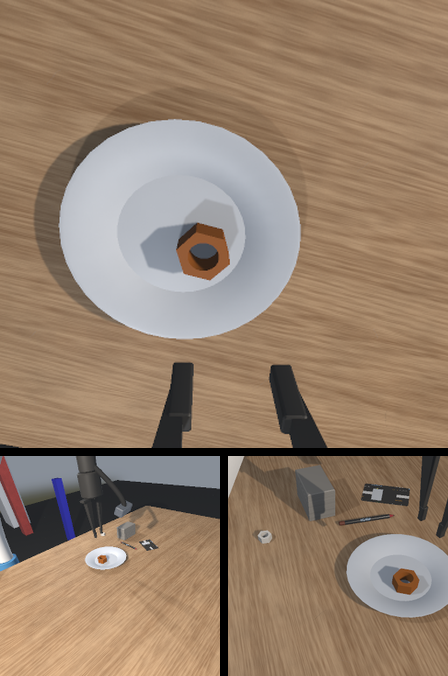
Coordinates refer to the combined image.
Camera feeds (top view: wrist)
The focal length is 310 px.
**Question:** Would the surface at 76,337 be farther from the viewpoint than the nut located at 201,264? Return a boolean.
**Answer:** True

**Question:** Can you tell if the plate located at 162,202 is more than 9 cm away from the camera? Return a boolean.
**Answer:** True

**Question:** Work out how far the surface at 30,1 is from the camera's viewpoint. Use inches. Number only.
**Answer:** 6.5

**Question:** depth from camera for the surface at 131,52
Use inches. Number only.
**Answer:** 6.9

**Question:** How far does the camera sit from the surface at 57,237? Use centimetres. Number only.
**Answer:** 21.8

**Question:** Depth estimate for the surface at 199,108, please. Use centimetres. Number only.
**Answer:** 18.9

